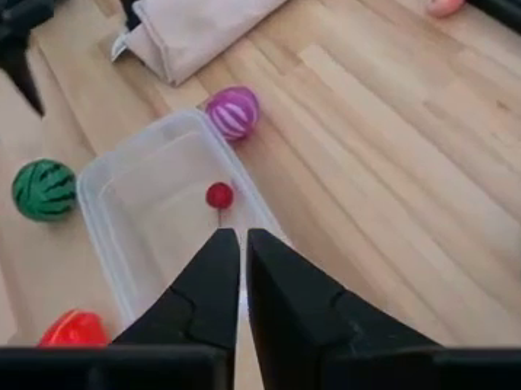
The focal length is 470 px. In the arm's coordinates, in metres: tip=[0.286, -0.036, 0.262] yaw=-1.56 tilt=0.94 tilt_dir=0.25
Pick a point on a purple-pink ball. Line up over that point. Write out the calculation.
Purple-pink ball: at (232, 109)
Spot straight below the gripper: (340, 385)
Error right in the picture ≈ -0.059 m
Error up in the picture ≈ 0.224 m
Picture right, in the arm's axes = (cos(yaw), sin(yaw)) = (cos(-1.56), sin(-1.56)) = (0.011, -1.000)
Picture up, in the arm's axes = (-sin(yaw), cos(yaw)) = (1.000, 0.011)
Move = error right · picture right + error up · picture up = -0.059 · (0.011, -1.000) + 0.224 · (1.000, 0.011) = (0.223, 0.061) m
New position = tip + move = (0.286, -0.036) + (0.223, 0.061) = (0.509, 0.025) m
Distance to move = √(0.223² + 0.061²) = 0.231 m
Lined up before moving (within 0.02 m)? 0.231 ≥ 0.02, so no
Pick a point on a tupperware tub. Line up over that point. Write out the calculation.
Tupperware tub: at (152, 220)
Spot straight below the gripper: (340, 385)
Error right in the picture ≈ -0.148 m
Error up in the picture ≈ 0.146 m
Picture right, in the arm's axes = (cos(yaw), sin(yaw)) = (cos(-1.56), sin(-1.56)) = (0.011, -1.000)
Picture up, in the arm's axes = (-sin(yaw), cos(yaw)) = (1.000, 0.011)
Move = error right · picture right + error up · picture up = -0.148 · (0.011, -1.000) + 0.146 · (1.000, 0.011) = (0.144, 0.150) m
New position = tip + move = (0.286, -0.036) + (0.144, 0.150) = (0.430, 0.114) m
Distance to move = √(0.144² + 0.150²) = 0.208 m
Lined up before moving (within 0.02 m)? 0.208 ≥ 0.02, so no
